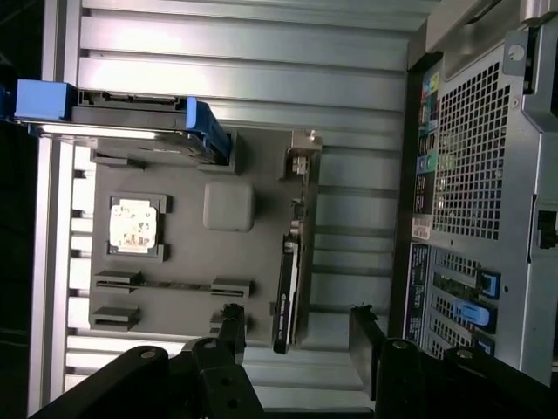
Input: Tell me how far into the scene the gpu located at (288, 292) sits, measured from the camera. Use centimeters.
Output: ~26.2 cm
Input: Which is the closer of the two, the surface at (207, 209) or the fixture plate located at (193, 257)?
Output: the surface at (207, 209)
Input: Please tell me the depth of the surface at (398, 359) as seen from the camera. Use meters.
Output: ~0.095 m
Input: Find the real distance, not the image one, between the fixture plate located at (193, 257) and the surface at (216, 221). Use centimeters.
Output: ~15.2 cm
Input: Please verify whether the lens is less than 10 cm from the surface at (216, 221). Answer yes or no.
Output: no
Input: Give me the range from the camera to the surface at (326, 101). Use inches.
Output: ~13.2 in
